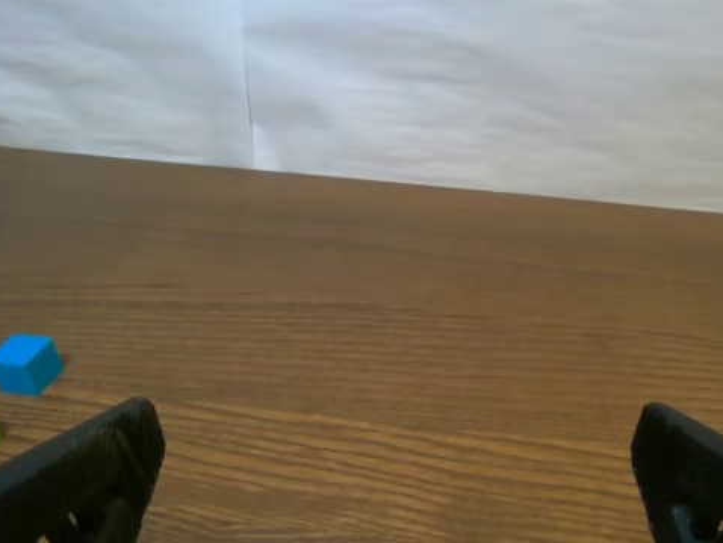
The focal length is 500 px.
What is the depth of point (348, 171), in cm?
63.2
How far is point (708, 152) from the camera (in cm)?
57.6
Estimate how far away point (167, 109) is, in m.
0.61
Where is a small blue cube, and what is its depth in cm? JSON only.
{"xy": [24, 363], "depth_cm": 29.9}
